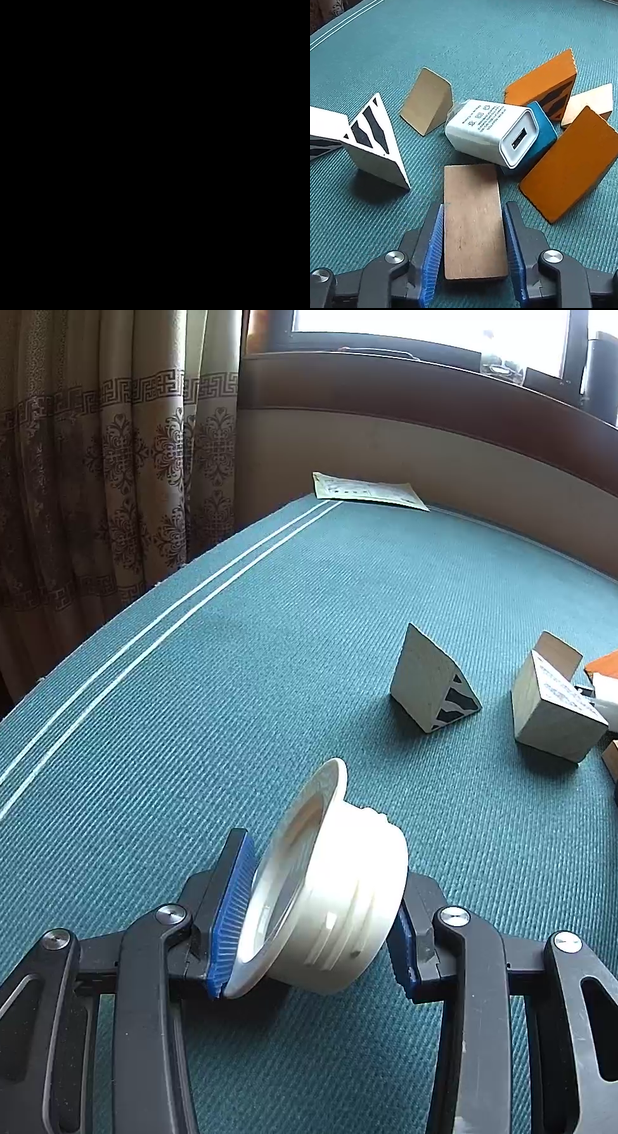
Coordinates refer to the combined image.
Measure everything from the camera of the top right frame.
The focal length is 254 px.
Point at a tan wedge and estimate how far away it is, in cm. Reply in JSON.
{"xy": [428, 106], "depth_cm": 16.3}
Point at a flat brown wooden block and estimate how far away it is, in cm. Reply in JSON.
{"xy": [473, 249], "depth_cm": 10.6}
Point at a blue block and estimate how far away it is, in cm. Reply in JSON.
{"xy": [543, 129], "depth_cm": 13.4}
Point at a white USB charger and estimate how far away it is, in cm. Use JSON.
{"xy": [494, 134], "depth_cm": 12.0}
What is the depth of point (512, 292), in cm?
10.4
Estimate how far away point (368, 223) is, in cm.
12.7
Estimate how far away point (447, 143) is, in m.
0.161
